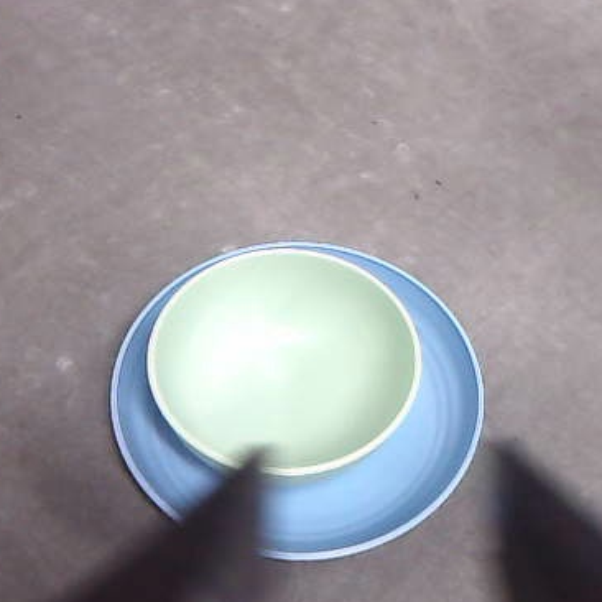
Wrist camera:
Q: What would you say the width of the green bowl is?
A: 146 mm
Q: Guess how far the blue plate is from the lens.
A: 381 mm
